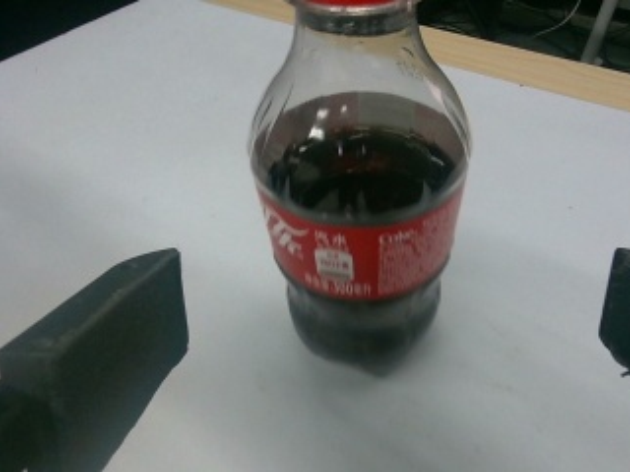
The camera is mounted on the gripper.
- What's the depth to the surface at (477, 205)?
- 23.2 cm.
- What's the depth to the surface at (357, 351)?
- 15.5 cm.
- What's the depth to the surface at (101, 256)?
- 23.9 cm.
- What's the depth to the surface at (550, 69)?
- 34.0 cm.
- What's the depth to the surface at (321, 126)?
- 10.6 cm.
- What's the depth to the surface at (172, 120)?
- 31.9 cm.
